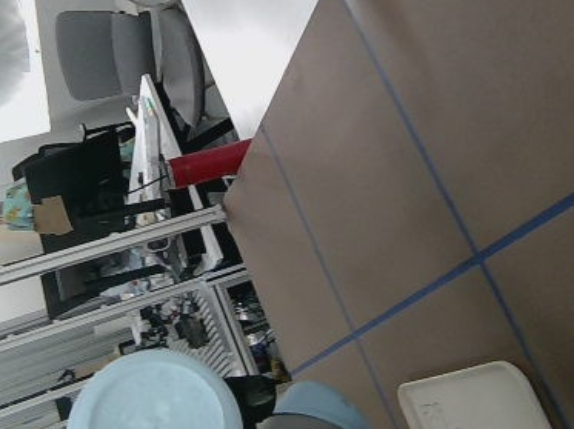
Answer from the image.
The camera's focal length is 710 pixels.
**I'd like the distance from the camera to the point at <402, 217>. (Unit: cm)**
91.7 cm

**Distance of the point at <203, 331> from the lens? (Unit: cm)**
232.2 cm

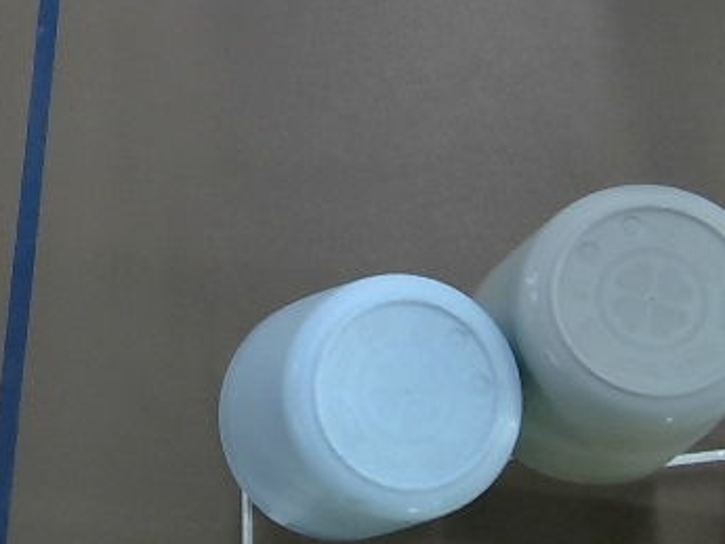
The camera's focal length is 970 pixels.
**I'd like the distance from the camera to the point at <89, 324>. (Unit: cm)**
39.7 cm

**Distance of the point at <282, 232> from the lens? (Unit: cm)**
40.3 cm

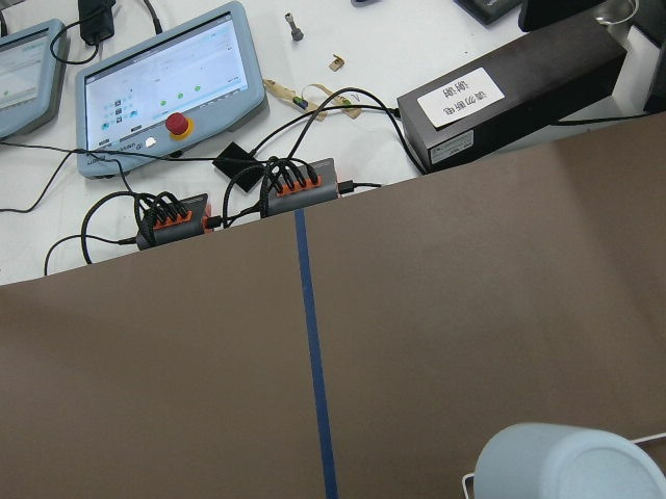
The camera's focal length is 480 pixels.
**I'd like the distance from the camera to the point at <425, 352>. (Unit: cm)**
39.8 cm

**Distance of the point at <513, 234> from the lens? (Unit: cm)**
41.6 cm

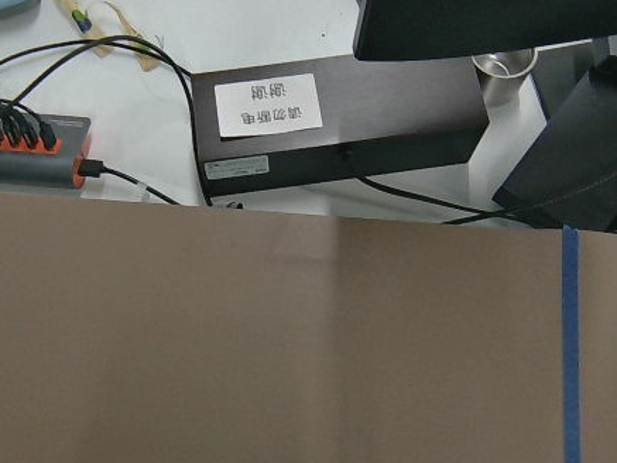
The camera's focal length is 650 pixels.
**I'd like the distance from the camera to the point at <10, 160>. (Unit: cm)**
53.3 cm

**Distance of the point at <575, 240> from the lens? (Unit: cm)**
43.6 cm

